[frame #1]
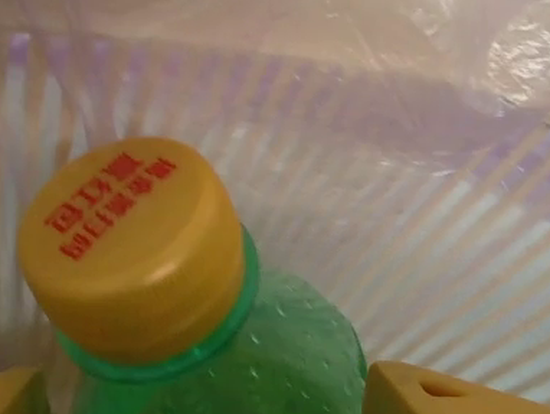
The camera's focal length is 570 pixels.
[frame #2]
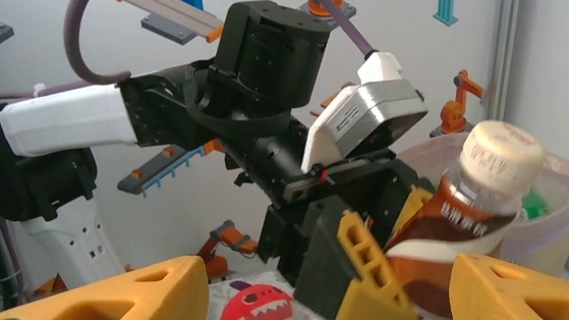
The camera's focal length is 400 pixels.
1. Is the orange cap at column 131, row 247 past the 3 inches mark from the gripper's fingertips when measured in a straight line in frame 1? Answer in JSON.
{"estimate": false}
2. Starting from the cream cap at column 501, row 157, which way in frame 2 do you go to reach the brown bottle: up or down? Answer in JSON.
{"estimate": "down"}
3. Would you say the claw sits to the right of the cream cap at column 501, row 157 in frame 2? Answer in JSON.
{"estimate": false}
